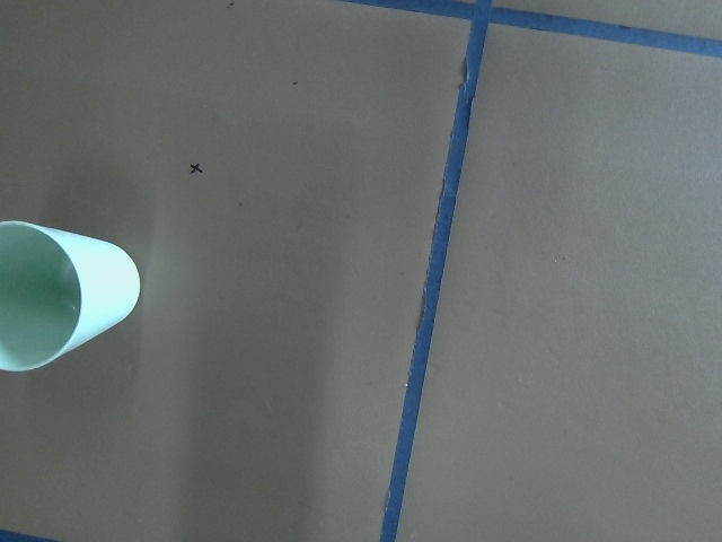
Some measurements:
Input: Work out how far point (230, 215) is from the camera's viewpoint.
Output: It's about 13.4 inches away.
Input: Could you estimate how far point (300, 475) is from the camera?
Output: Point (300, 475) sits about 13.7 inches away.
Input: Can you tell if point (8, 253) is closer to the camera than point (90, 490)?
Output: yes
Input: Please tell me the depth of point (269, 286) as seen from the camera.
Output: Around 13.4 inches.
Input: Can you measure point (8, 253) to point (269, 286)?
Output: Roughly 5.8 inches in a straight line.
